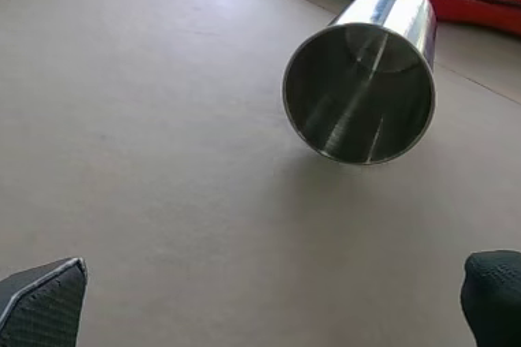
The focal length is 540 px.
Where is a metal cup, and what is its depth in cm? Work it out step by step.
Location: (356, 118)
Edge pixels: (286, 73), (431, 73)
Span in pixels = 431 − 286 = 145 px
Real span ≈ 6.0 cm
Distance = focal length × real span ÷ span in pixels = 540 × 6.0 ÷ 145 = 22.3 cm
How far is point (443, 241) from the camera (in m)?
0.216
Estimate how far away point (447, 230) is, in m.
0.220
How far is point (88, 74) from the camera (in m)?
0.245
